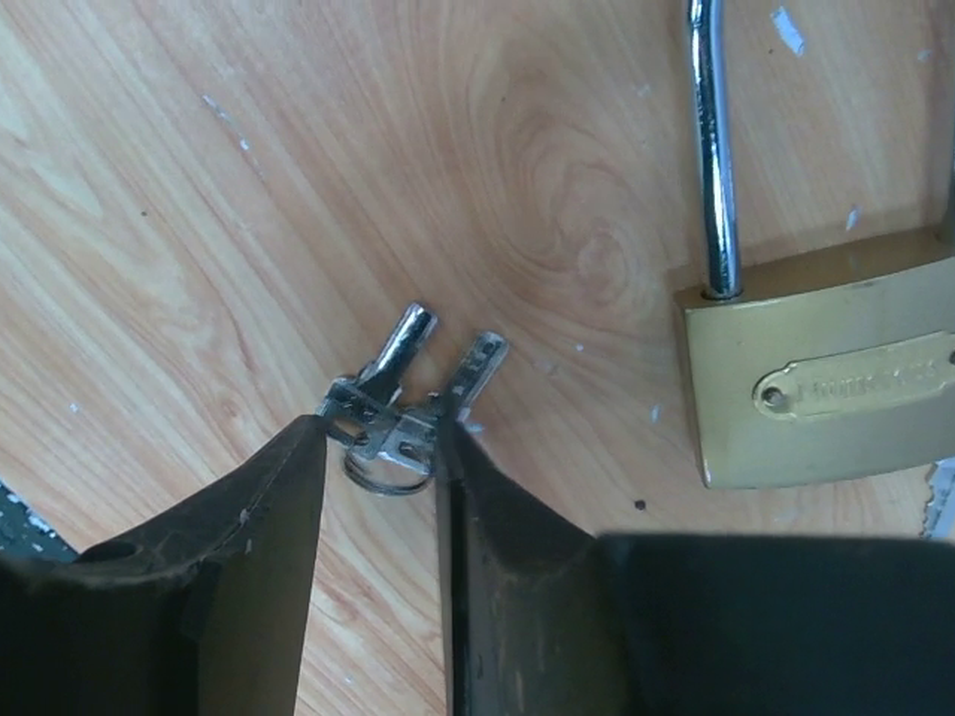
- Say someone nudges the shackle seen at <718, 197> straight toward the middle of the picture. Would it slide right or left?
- Left.
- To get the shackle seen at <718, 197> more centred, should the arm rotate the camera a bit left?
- No.
